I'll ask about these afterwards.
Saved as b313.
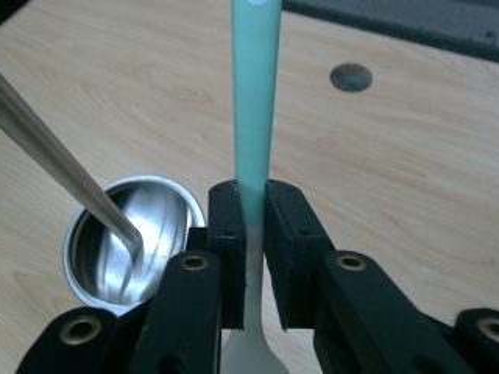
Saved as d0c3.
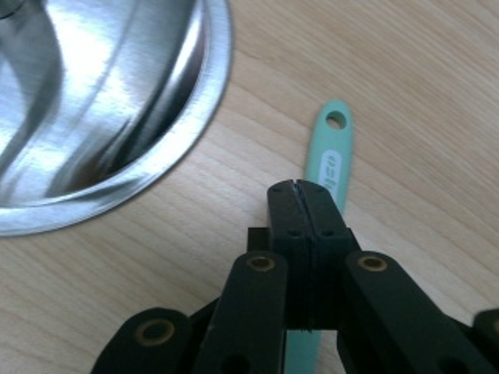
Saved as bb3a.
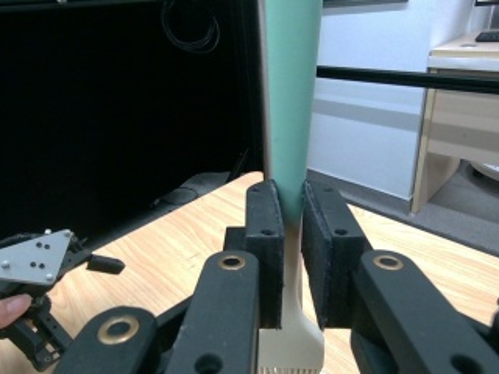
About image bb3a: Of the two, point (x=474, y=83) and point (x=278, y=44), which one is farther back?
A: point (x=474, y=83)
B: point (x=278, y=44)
A
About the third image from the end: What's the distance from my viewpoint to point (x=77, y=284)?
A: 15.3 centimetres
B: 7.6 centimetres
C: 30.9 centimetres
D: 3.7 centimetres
C
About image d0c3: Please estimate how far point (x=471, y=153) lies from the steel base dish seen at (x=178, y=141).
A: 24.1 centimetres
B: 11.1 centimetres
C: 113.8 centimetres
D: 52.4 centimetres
B
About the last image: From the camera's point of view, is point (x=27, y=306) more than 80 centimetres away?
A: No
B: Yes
A
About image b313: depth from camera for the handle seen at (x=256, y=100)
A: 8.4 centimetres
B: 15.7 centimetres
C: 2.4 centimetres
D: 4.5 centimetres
A
